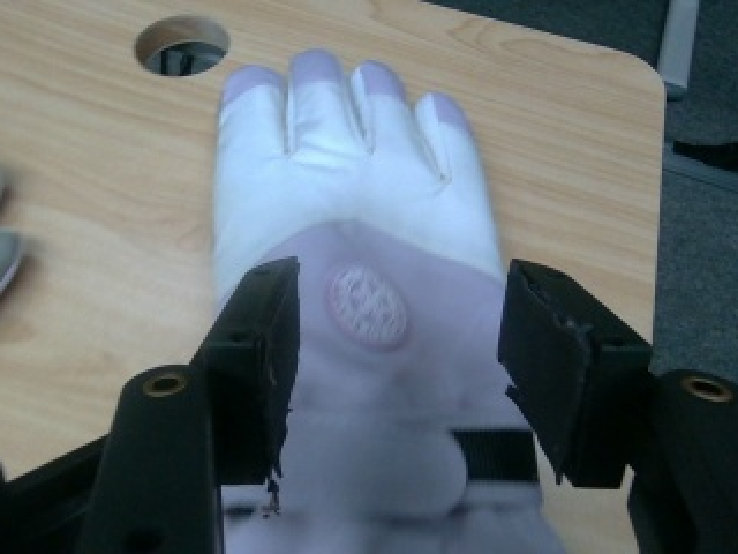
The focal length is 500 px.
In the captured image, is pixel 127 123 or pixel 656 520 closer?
pixel 656 520

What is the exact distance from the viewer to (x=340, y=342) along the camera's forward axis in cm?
15.0

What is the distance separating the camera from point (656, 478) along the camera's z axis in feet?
0.216

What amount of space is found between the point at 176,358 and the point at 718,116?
53.05 inches

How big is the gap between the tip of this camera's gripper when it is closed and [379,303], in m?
0.046

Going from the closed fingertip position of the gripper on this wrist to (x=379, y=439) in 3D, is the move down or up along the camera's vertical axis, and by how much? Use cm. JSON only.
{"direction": "down", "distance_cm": 3.8}

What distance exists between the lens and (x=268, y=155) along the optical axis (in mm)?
184

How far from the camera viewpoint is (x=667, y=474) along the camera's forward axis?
0.062 metres

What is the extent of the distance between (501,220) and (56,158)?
20.3cm

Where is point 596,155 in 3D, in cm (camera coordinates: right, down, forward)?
(10.9, -5.8, 24.4)

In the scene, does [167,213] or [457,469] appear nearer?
[457,469]

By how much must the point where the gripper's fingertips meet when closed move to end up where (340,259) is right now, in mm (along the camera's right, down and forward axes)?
(-14, -12, 49)

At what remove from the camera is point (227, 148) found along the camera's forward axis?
195mm

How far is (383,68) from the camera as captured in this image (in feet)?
0.753

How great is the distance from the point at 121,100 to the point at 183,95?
0.030 metres

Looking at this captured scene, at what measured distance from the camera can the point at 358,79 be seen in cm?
22.1

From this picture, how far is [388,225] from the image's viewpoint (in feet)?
0.578

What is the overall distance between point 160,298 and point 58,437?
5.9 centimetres

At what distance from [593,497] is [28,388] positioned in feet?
0.657

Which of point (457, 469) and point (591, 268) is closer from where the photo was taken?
point (457, 469)

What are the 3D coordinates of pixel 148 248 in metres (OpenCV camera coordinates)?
(-0.091, -0.012, 0.204)

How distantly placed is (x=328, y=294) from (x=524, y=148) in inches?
5.54

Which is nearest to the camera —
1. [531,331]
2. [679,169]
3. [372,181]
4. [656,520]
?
[656,520]

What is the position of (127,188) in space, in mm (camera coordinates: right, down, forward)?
(-107, -39, 218)

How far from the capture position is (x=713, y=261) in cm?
96.5

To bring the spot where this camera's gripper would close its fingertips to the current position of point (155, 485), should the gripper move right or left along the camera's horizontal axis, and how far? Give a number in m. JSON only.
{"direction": "left", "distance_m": 0.027}

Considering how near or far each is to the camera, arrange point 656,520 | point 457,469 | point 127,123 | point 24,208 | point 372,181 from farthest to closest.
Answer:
1. point 127,123
2. point 24,208
3. point 372,181
4. point 457,469
5. point 656,520
